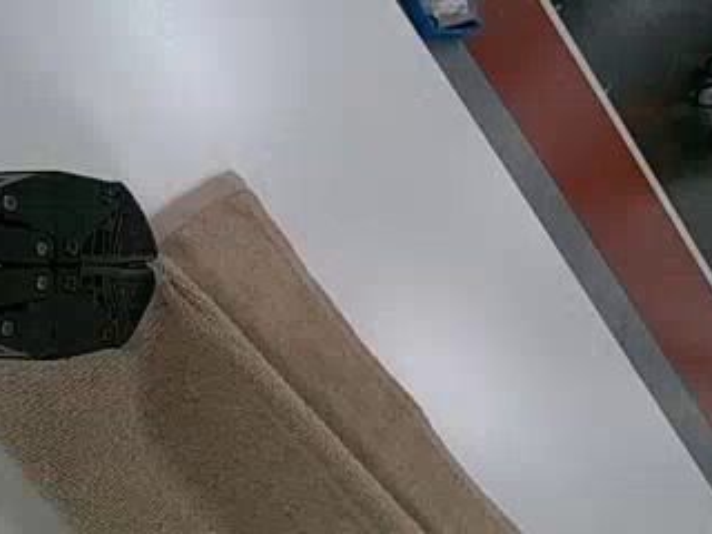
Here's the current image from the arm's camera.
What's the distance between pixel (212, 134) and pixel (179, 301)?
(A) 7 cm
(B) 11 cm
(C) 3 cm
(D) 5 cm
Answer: B
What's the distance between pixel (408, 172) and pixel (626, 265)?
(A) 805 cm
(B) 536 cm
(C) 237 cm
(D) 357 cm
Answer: C
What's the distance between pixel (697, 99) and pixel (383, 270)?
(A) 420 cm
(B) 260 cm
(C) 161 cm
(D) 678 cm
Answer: A
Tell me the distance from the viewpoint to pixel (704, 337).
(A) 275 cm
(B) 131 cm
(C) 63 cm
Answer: A
